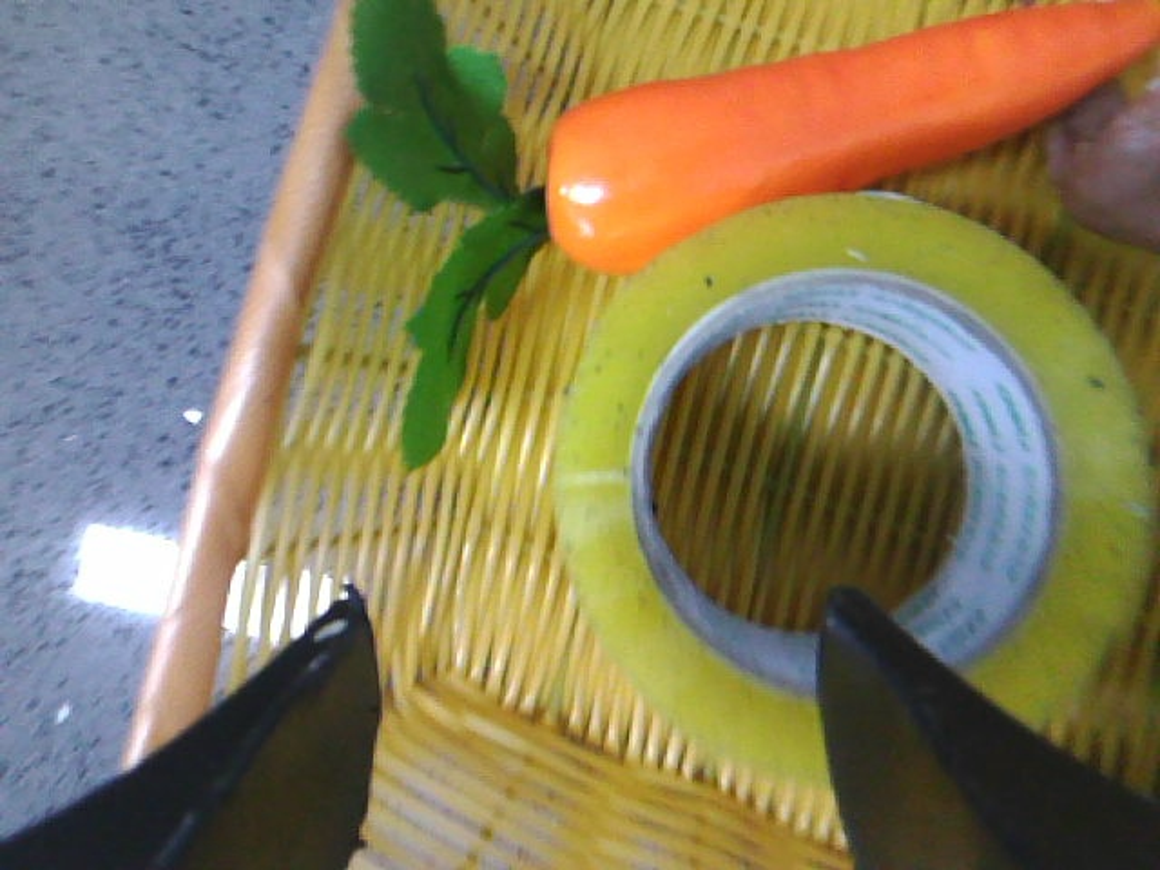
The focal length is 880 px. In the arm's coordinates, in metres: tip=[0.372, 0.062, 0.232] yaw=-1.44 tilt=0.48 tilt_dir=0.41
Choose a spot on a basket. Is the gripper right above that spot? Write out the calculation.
Basket: pixel (526, 756)
Spot straight below the gripper: (635, 602)
Error right in the image ≈ -0.030 m
Error up in the image ≈ -0.038 m
Image right, in the arm's axes = (cos(yaw), sin(yaw)) = (cos(-1.44), sin(-1.44)) = (0.130, -0.991)
Image up, in the arm's axes = (-sin(yaw), cos(yaw)) = (0.991, 0.130)
Move = error right × image right + error up × image up = -0.030 × (0.130, -0.991) + (-0.038) × (0.991, 0.130) = (-0.042, 0.025) m
Target = tip + move = (0.372, 0.062) + (-0.042, 0.025) = (0.330, 0.087) m
Distance to move = √((-0.042)² + 0.025²) = 0.049 m
Lined up (within 0.02 m)? 0.049 ≥ 0.02, so no
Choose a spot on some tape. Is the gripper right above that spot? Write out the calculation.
Tape: pixel (1037, 584)
Spot straight below the gripper: (635, 602)
Error right in the image ≈ 0.078 m
Error up in the image ≈ 0.002 m
Image right, in the arm's axes = (cos(yaw), sin(yaw)) = (cos(-1.44), sin(-1.44)) = (0.130, -0.991)
Image up, in the arm's axes = (-sin(yaw), cos(yaw)) = (0.991, 0.130)
Move = error right × image right + error up × image up = 0.078 × (0.130, -0.991) + 0.002 × (0.991, 0.130) = (0.012, -0.077) m
Target = tip + move = (0.372, 0.062) + (0.012, -0.077) = (0.384, -0.015) m
Distance to move = √(0.012² + (-0.077)²) = 0.078 m
Lined up (within 0.02 m)? 0.078 ≥ 0.02, so no
